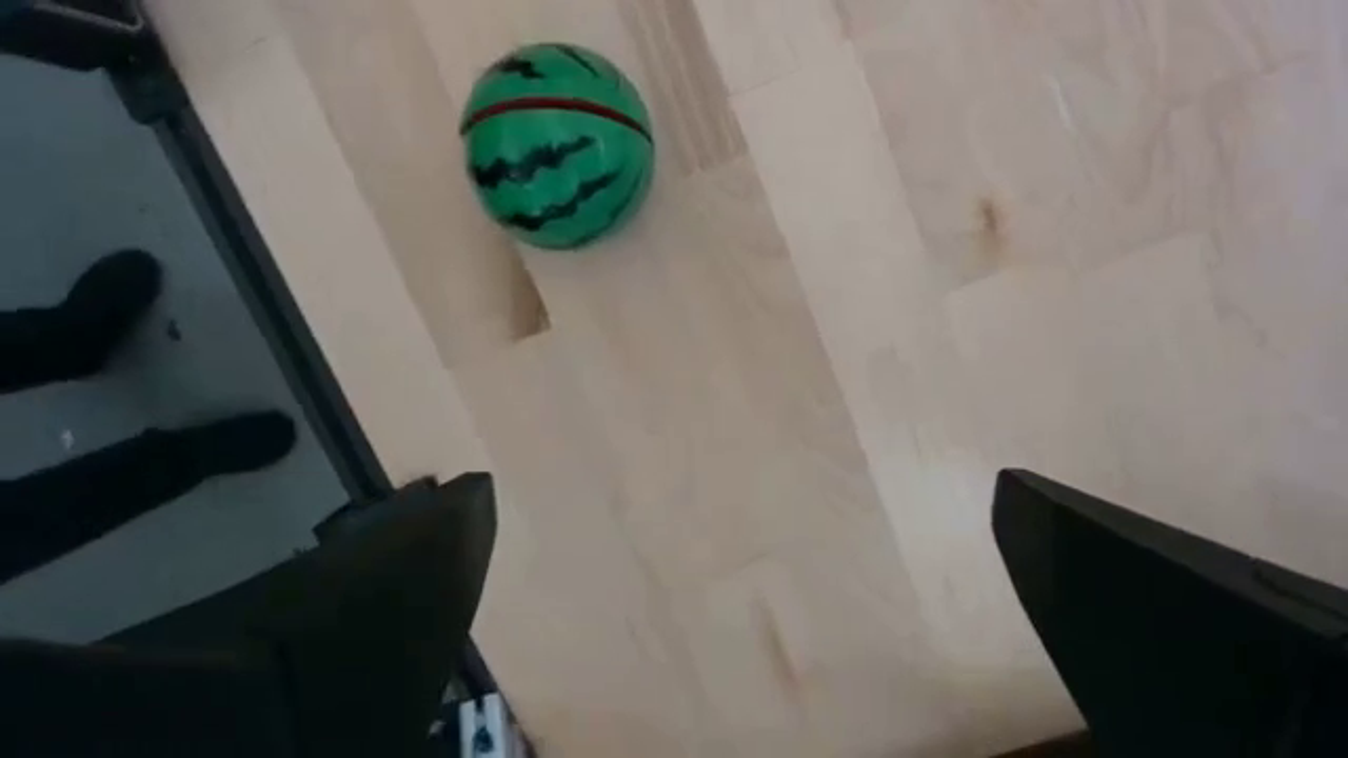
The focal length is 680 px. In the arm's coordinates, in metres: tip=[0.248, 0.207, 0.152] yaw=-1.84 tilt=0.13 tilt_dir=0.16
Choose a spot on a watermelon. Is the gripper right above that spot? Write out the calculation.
Watermelon: pixel (557, 146)
Going straight down, the gripper lands at: (726, 331)
Gap right in the picture ~ -0.051 m
Gap up in the picture ~ 0.063 m
Picture right, in the arm's axes = (cos(yaw), sin(yaw)) = (cos(-1.84), sin(-1.84)) = (-0.266, -0.964)
Picture up, in the arm's axes = (-sin(yaw), cos(yaw)) = (0.964, -0.266)
Move = gap right * picture right + gap up * picture up = -0.051 * (-0.266, -0.964) + 0.063 * (0.964, -0.266) = (0.074, 0.032) m
Goal = tip + move = (0.248, 0.207) + (0.074, 0.032) = (0.322, 0.239) m
Distance to move = sqrt(0.074**2 + 0.032**2) = 0.081 m
Lined up (within 0.02 m)? 0.081 >= 0.02, so no
